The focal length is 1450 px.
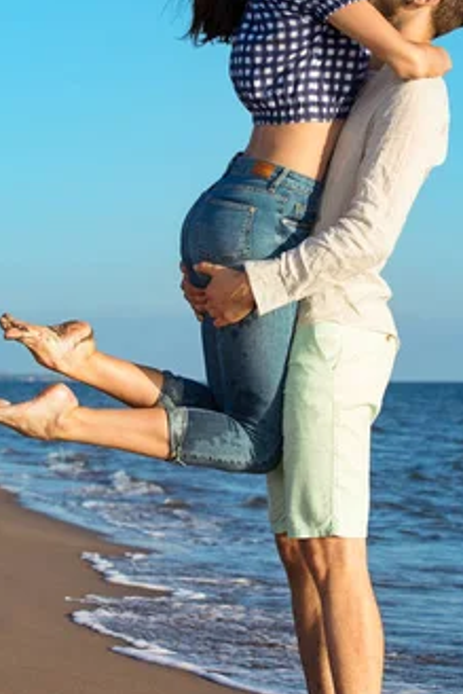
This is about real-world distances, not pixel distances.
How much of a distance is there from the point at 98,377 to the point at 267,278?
1.72ft

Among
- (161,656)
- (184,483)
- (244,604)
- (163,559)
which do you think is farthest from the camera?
(184,483)

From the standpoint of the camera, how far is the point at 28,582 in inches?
299

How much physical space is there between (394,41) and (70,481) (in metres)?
12.7

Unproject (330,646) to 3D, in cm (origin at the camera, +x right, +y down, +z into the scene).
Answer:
(25, 76, 374)

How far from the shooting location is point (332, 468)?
370cm

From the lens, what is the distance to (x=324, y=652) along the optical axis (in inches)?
154

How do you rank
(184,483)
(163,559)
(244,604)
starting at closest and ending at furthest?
(244,604)
(163,559)
(184,483)

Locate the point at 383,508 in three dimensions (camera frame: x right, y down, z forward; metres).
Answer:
(1.38, 1.46, 13.24)

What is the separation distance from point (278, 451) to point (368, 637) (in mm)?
524

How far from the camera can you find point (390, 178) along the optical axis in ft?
11.7

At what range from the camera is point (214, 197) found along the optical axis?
3773 millimetres

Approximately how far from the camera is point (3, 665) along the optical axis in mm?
5226

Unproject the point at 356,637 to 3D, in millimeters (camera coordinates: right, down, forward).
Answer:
(316, 735, 3714)

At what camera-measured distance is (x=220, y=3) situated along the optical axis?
396 cm

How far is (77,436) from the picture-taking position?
11.9 feet

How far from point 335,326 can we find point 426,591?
4.68 metres

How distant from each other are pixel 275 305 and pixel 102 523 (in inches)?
314

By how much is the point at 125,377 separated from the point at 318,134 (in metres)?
0.81

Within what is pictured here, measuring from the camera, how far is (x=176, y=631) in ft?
20.7

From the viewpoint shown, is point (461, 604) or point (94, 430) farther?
point (461, 604)

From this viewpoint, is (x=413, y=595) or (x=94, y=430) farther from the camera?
(x=413, y=595)

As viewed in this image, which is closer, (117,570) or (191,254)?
(191,254)
